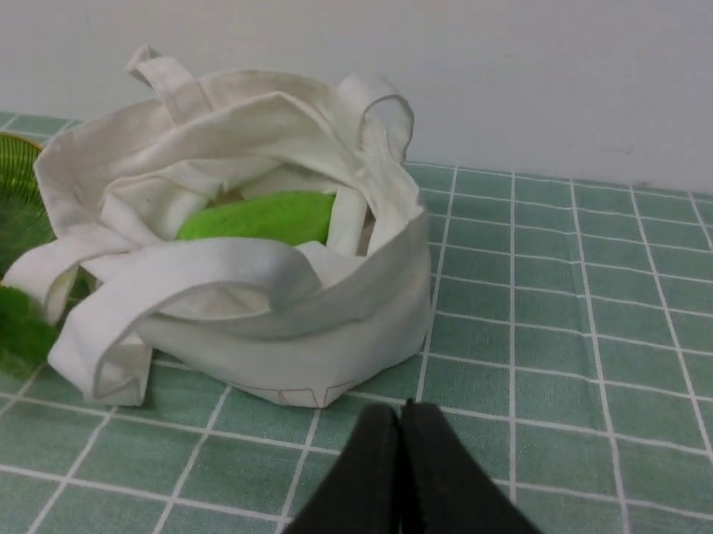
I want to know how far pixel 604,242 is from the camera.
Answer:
The depth is 20.3 inches.
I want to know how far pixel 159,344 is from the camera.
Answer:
The depth is 13.1 inches.
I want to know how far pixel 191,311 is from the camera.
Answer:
The depth is 11.6 inches.
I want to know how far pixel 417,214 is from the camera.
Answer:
The depth is 13.4 inches.
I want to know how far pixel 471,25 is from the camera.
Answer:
The depth is 20.7 inches.
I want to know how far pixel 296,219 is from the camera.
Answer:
The depth is 16.7 inches.
